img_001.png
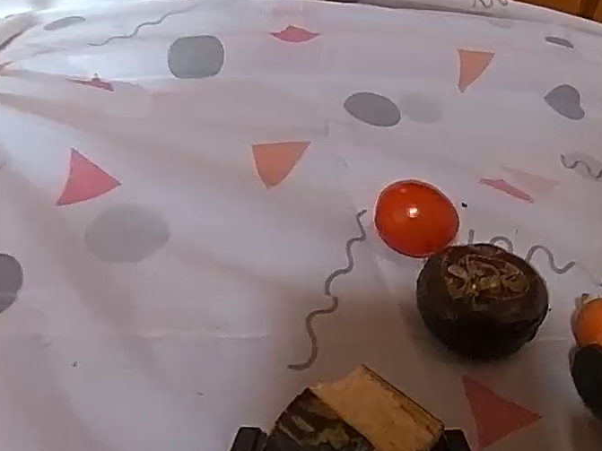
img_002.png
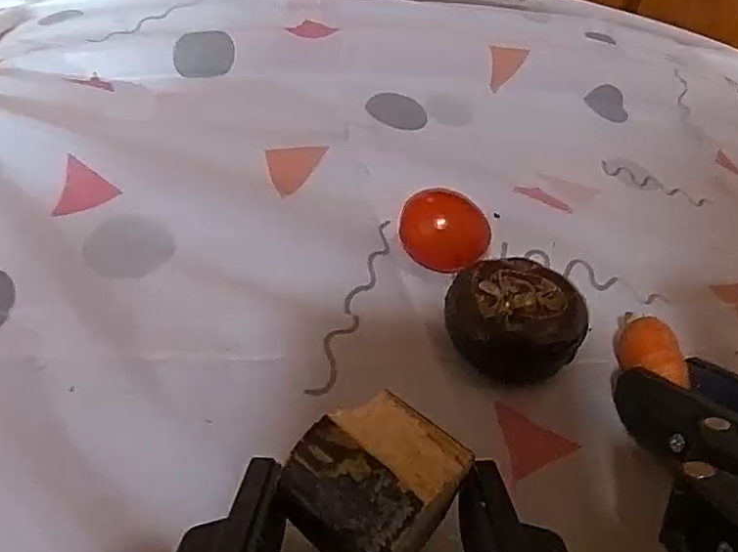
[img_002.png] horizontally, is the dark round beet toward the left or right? Right
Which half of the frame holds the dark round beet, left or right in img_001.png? Right
